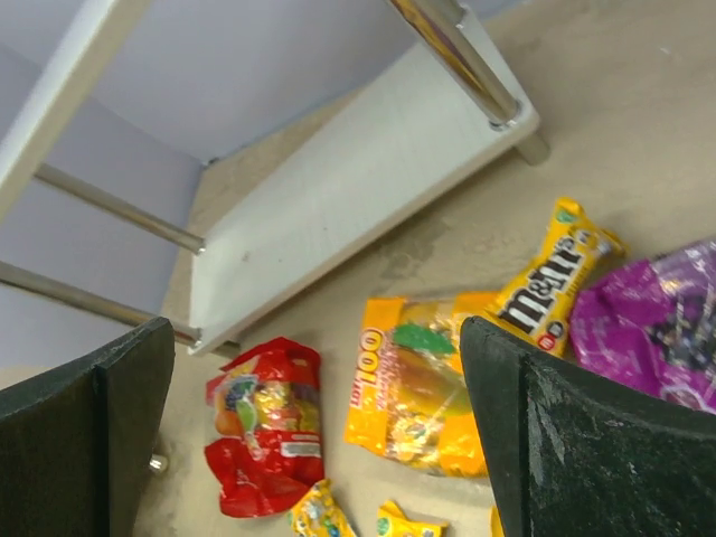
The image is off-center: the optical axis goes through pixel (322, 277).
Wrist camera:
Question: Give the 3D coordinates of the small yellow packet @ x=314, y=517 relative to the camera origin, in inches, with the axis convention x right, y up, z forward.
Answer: (-0.3, -8.7, 17.5)

